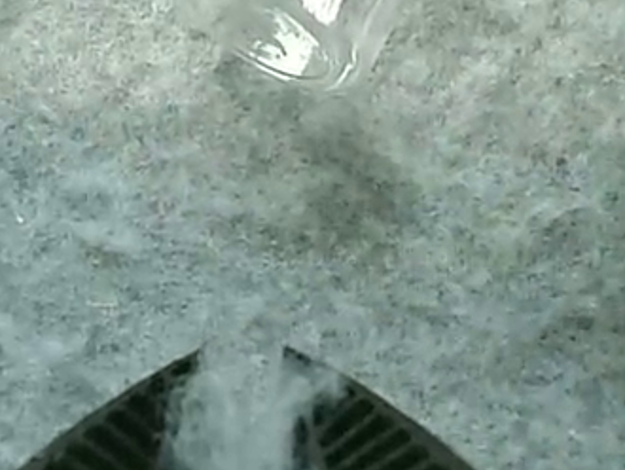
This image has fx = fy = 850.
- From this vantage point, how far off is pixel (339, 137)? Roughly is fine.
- 173 millimeters.
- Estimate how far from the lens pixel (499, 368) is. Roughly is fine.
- 159 millimeters.
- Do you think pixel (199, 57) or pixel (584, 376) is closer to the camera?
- Pixel (584, 376).
